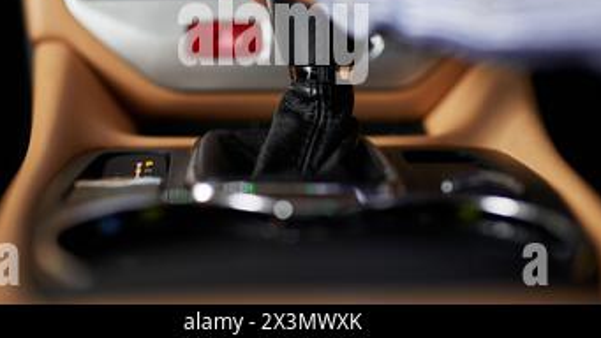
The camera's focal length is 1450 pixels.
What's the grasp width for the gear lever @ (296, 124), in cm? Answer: 6.4 centimetres.
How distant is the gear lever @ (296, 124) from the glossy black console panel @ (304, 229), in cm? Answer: 8.1 centimetres.
